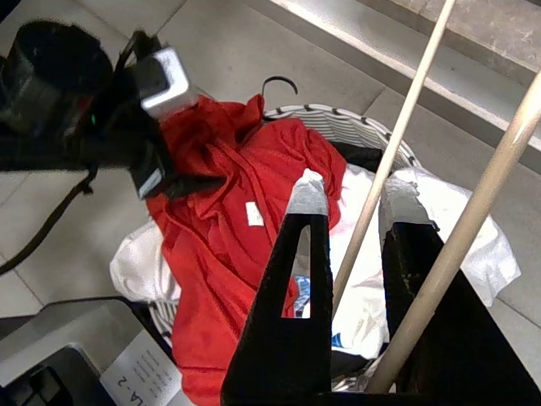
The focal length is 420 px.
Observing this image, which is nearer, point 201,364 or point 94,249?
point 201,364

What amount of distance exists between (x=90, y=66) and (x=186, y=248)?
0.776 feet

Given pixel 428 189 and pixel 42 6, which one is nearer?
pixel 428 189

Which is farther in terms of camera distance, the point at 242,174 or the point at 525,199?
the point at 525,199

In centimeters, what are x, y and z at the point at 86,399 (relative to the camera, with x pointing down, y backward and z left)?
(30.2, -67.5, 27.9)

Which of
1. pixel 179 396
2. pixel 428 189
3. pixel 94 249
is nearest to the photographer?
pixel 428 189

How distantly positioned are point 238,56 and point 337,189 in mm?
715

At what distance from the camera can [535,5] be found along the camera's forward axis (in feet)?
1.946

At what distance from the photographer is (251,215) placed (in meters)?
0.481

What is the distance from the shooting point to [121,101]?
353mm

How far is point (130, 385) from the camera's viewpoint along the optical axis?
2.093ft

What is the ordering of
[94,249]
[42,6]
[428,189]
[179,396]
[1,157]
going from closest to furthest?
[1,157]
[428,189]
[179,396]
[94,249]
[42,6]

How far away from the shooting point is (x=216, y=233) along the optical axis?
48.3 centimetres

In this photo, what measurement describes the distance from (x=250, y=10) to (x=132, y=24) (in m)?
0.352

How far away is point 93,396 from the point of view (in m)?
0.669

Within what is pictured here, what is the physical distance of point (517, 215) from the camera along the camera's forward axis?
0.800m

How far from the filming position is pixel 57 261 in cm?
109.9

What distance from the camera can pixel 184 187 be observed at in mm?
440

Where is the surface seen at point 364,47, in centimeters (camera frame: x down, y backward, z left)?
(-34.5, -91.7, -20.9)

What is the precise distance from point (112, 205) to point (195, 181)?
0.700 meters

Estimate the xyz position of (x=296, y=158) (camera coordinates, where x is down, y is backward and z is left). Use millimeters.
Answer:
(-54, -512, -33)

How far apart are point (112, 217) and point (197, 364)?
68.7cm

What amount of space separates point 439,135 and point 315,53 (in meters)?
0.371
